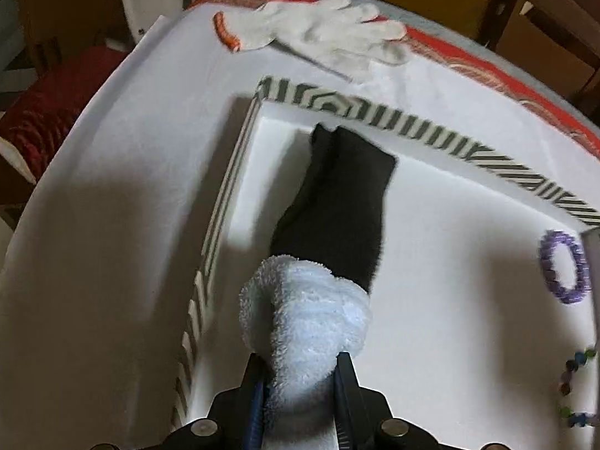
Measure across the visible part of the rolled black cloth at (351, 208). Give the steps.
True size ≈ 4.6 cm
Endpoints: (299, 190), (383, 219)
Apparent size = √((383 - 299)² + (219 - 190)²) = 89 px
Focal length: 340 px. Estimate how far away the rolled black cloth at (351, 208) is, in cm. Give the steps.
Depth = focal length × true size / apparent size = 340 × 4.6 / 89 = 17.6 cm
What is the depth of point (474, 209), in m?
0.221
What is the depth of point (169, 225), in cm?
17.2
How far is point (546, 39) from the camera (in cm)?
51.0
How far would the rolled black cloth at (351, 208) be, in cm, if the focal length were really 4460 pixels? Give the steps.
Depth = focal length × true size / apparent size = 4460 × 4.6 / 89 = 230.5 cm
